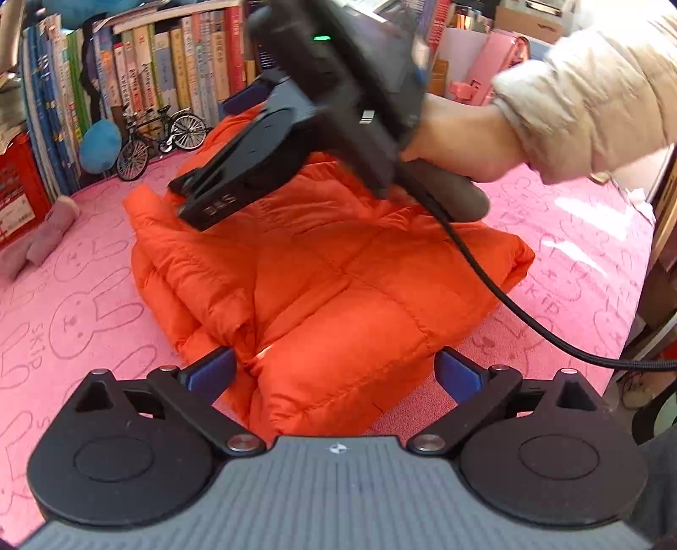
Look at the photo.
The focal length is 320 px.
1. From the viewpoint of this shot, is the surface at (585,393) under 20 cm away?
yes
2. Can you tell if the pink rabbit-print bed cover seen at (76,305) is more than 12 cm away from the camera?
yes
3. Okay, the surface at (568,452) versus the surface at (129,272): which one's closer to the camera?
the surface at (568,452)
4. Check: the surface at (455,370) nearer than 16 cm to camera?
yes
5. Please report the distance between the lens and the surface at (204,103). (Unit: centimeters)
43.9 cm
